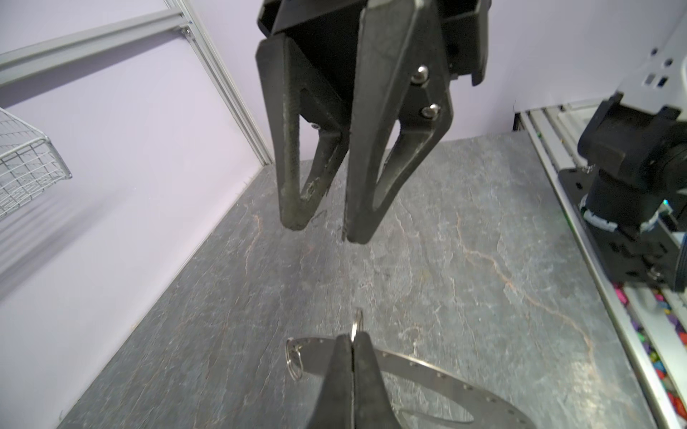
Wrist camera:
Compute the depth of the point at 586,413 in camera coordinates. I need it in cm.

21 cm.

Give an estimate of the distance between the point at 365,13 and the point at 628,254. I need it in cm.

39 cm.

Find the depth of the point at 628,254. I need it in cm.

28 cm.

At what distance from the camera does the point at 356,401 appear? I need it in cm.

6 cm.

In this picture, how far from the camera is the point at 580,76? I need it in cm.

49 cm.

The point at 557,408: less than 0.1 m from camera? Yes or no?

No.

